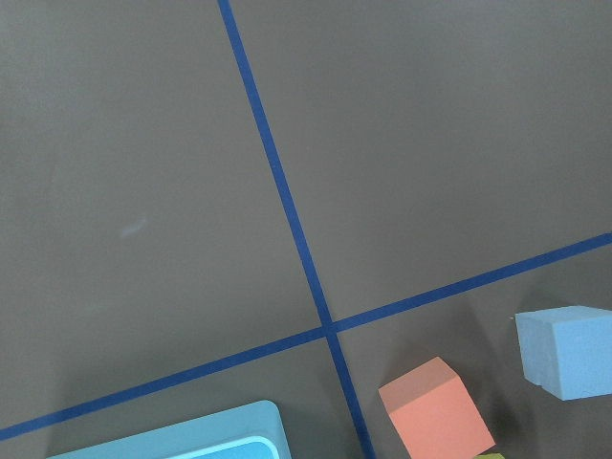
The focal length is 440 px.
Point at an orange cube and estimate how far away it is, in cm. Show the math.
Position in the image: (435, 406)
Edges: (400, 437), (470, 398)
Size in the image = √((470 - 400)² + (437 - 398)²) = 80 px
Real size ≈ 6.0 cm
Depth = focal length · real size / size in the image = 440 · 6.0 / 80 = 33.0 cm
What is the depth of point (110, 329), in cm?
39.5
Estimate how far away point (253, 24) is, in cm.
39.9
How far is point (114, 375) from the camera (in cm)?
39.5
